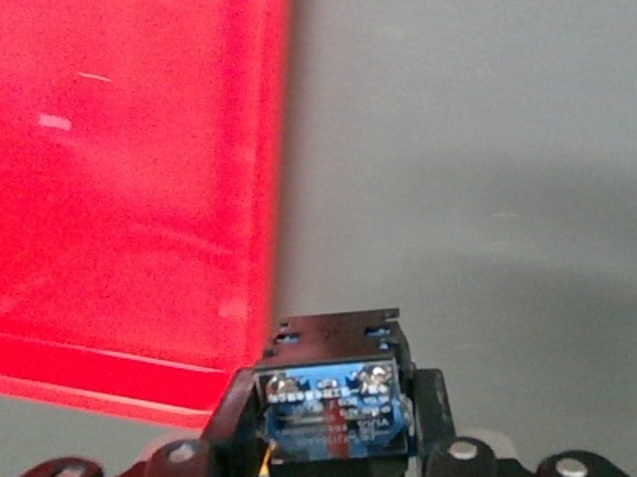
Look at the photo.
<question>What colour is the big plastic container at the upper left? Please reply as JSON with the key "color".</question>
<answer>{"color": "red"}</answer>
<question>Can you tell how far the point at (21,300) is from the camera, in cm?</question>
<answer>42.4</answer>
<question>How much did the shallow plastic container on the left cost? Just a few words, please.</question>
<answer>Can't tell from the photo.</answer>
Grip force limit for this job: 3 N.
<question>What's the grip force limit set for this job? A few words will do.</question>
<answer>3 N</answer>
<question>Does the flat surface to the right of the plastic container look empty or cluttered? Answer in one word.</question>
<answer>Empty</answer>
